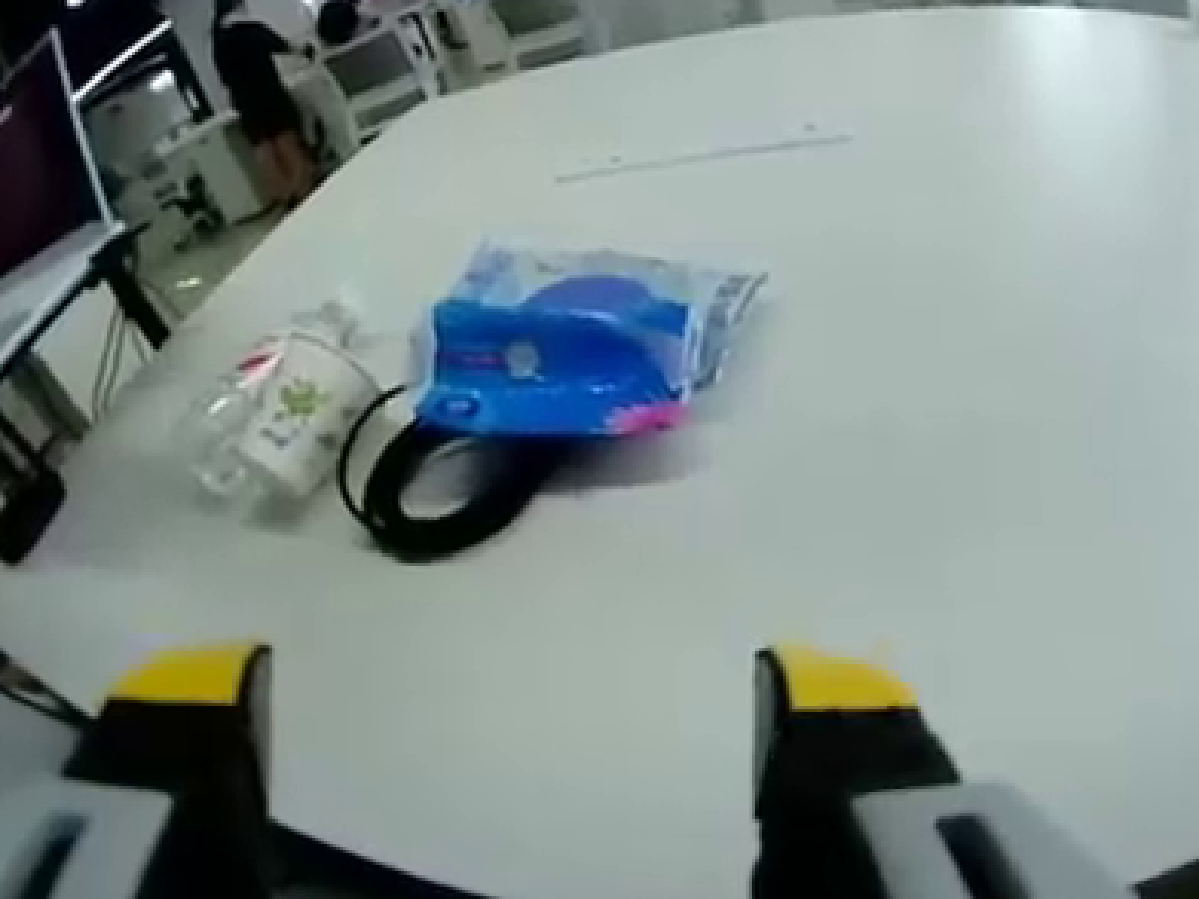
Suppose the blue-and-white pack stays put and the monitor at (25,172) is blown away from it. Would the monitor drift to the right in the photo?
no
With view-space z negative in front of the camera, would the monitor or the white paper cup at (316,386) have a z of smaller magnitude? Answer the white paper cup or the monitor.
the white paper cup
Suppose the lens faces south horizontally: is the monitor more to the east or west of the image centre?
east
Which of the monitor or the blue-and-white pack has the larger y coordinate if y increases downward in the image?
the blue-and-white pack
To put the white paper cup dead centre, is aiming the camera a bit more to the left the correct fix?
yes
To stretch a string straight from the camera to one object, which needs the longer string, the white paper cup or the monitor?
the monitor
